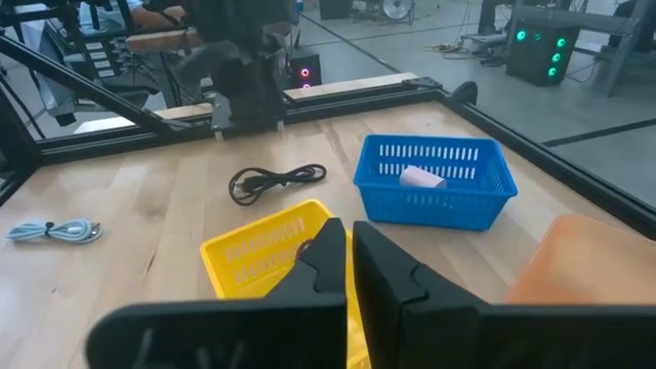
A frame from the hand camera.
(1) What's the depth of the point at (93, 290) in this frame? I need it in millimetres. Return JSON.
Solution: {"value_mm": 316}
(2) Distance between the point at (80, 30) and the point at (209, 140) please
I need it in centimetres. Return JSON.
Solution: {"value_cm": 158.1}
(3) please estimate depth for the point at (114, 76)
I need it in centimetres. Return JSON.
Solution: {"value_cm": 172.9}
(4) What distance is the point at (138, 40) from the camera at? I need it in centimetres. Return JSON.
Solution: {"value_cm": 153.1}
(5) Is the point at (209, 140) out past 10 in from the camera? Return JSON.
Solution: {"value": true}
